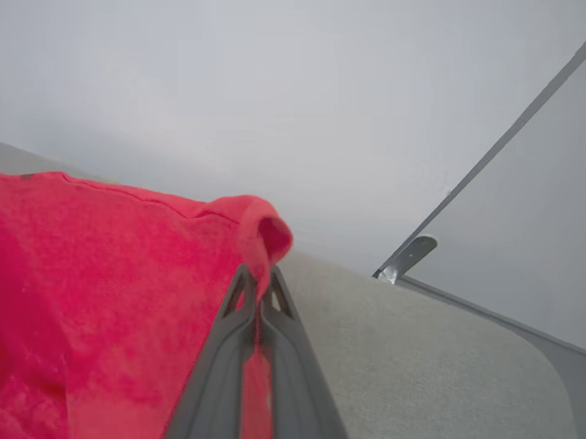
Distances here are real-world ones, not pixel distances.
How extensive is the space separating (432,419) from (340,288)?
0.16 m

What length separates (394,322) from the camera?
0.38 m

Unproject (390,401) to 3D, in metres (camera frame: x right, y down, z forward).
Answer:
(0.100, 0.189, 0.325)

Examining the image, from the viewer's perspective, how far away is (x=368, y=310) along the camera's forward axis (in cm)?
38.3

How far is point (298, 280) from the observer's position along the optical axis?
0.39 metres

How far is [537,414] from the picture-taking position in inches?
13.92

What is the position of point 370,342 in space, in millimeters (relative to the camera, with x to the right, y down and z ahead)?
(88, 141, 359)

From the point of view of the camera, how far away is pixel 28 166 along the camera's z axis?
396 mm

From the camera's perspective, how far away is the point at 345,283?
1.310 ft

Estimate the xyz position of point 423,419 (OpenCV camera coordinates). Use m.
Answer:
(0.133, 0.205, 0.323)

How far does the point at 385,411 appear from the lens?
31.8cm

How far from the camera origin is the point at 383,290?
0.41 meters

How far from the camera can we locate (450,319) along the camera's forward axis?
402mm
